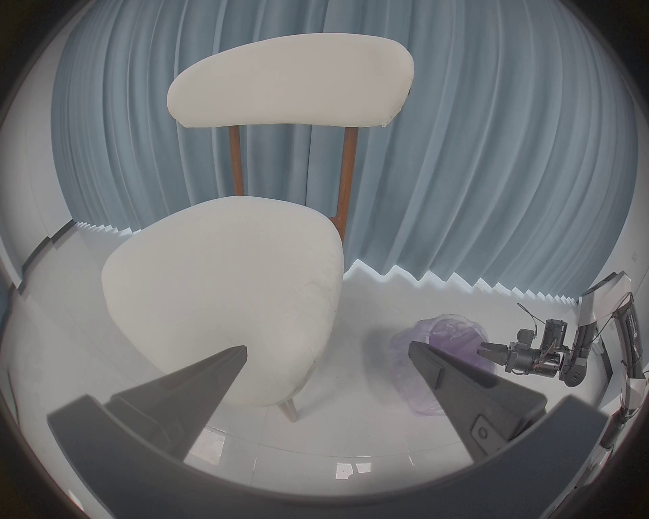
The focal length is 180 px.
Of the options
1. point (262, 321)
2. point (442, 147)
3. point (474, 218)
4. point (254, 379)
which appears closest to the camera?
point (254, 379)

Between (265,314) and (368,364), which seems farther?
(368,364)

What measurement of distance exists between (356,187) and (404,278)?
0.547 meters

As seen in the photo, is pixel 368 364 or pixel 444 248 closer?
pixel 368 364

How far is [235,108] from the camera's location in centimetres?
26.0

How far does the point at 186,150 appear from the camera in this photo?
0.529 metres

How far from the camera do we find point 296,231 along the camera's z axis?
0.308 metres

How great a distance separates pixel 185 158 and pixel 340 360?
991 millimetres

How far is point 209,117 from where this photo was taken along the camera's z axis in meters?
0.253

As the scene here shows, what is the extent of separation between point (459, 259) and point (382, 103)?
818 mm

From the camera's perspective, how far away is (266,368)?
0.468 feet

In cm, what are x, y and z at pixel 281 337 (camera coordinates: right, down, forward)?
(-4.5, 8.0, 16.8)

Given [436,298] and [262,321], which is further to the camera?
[436,298]

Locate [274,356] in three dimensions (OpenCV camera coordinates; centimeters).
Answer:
(-4.8, 9.4, 15.2)

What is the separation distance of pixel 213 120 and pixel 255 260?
32.1cm

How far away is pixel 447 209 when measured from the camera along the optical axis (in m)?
0.599

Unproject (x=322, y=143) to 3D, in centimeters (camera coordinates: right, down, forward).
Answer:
(-0.7, -36.5, 49.0)

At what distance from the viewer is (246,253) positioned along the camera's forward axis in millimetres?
253

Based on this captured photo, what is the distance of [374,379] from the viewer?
1.612 feet

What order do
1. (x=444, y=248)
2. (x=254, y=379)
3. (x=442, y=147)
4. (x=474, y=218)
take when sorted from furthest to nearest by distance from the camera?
(x=444, y=248) → (x=474, y=218) → (x=442, y=147) → (x=254, y=379)

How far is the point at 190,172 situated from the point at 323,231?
72.4 cm

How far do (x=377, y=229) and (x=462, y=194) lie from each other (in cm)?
38.1

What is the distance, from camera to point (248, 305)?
189mm
